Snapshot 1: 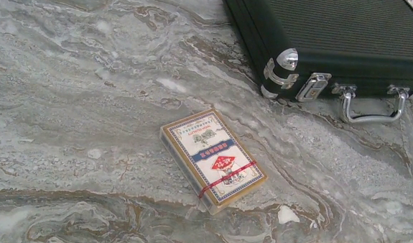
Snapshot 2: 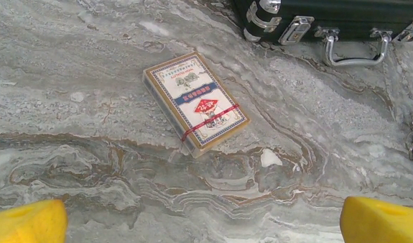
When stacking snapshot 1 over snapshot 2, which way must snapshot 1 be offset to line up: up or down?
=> Up.
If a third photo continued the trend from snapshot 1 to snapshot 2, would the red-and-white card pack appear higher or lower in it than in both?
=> Higher.
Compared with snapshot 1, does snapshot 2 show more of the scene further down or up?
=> Down.
